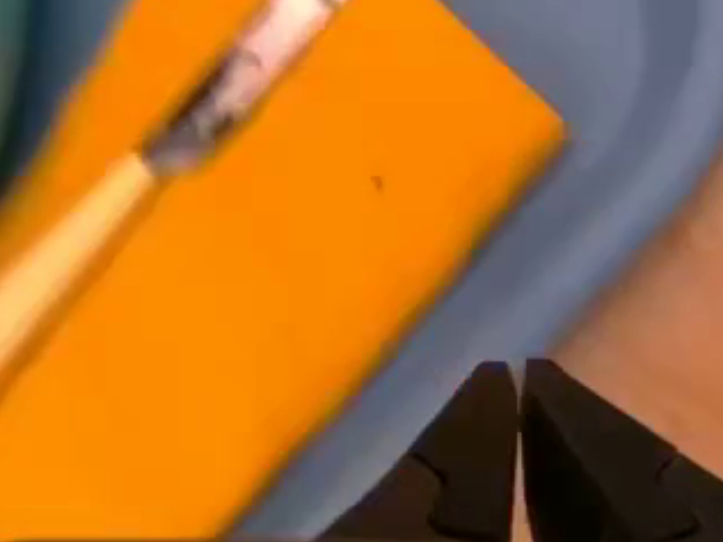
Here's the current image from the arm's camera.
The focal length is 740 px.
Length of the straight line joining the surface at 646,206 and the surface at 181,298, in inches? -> Approx. 5.0 inches.
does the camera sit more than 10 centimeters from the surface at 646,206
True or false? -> True.
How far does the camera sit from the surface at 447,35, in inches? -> Approx. 7.1 inches.
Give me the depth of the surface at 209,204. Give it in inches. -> Approx. 8.2 inches.
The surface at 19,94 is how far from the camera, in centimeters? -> Approx. 24.8 centimeters.
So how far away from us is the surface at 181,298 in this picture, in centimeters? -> Approx. 21.2 centimeters.
